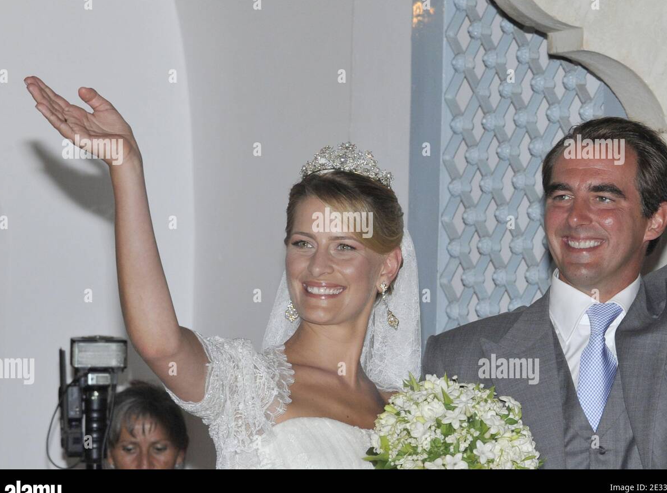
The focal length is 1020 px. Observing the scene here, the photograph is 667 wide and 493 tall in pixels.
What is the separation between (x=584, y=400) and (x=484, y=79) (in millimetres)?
1678

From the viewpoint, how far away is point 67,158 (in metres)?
4.12

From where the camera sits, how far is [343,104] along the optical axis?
4.22m

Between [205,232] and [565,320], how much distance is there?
2.09m

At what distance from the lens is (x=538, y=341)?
2.63 meters

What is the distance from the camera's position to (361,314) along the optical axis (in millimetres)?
2622

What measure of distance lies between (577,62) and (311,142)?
1156 mm

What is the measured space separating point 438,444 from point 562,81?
1993 mm

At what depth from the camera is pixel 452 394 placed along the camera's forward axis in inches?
84.2

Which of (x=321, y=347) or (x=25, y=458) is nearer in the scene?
(x=321, y=347)

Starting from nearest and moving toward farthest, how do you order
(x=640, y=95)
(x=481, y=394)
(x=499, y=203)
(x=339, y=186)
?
(x=481, y=394) < (x=339, y=186) < (x=640, y=95) < (x=499, y=203)

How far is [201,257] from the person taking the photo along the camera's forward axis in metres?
4.41

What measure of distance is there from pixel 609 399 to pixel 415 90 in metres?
1.81

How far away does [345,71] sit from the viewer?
422 centimetres

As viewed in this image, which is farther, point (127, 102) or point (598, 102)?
point (127, 102)

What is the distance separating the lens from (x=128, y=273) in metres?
1.99

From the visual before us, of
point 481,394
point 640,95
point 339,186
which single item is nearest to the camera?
point 481,394

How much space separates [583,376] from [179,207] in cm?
232

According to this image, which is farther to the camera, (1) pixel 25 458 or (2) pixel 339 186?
(1) pixel 25 458

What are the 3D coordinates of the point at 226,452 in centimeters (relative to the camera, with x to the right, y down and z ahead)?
(-24, 46, 230)

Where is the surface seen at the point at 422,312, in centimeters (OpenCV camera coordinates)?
(34, 25, 392)

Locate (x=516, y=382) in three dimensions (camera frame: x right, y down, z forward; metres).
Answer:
(0.45, 0.33, 2.50)

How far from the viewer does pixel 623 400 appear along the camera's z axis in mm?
2475
